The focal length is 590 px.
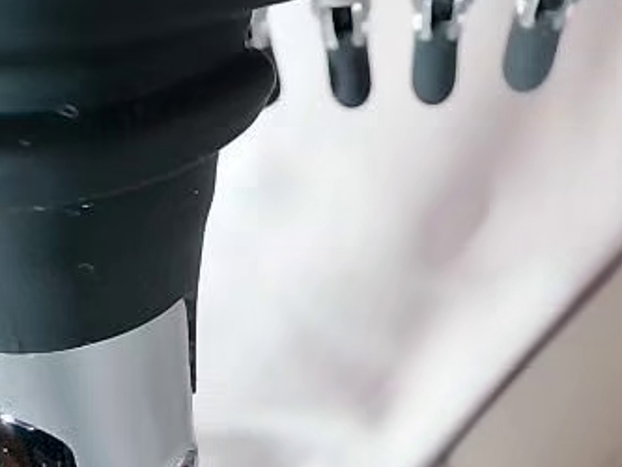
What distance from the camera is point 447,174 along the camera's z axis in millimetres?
262

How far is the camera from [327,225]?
10.21 inches

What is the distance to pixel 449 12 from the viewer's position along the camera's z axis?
0.16 metres

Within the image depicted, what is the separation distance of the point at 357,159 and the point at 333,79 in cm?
9.2

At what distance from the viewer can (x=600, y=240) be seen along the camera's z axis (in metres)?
0.30

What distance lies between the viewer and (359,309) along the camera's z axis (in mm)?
280

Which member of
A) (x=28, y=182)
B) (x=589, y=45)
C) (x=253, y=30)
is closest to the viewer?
(x=28, y=182)

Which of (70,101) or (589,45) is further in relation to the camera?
(589,45)

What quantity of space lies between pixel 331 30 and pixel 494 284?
18.9cm

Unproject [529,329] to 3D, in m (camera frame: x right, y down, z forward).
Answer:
(0.119, 0.052, 0.312)

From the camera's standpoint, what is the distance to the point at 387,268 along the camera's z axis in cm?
27.3

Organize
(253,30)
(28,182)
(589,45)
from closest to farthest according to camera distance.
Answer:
1. (28,182)
2. (253,30)
3. (589,45)

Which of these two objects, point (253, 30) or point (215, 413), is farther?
point (215, 413)

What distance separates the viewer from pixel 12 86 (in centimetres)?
4.9

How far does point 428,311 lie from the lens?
29.3 centimetres

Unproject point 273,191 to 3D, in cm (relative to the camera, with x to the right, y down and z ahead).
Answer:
(-1.6, -1.8, 25.8)

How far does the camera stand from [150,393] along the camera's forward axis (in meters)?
0.07

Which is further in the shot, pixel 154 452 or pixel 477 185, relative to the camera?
pixel 477 185

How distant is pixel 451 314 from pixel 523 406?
82 millimetres

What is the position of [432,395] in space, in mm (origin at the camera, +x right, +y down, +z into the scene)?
(66, 88, 314)

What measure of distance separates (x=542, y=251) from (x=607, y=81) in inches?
3.38

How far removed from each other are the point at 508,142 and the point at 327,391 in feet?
0.49

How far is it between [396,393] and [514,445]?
3.30 inches
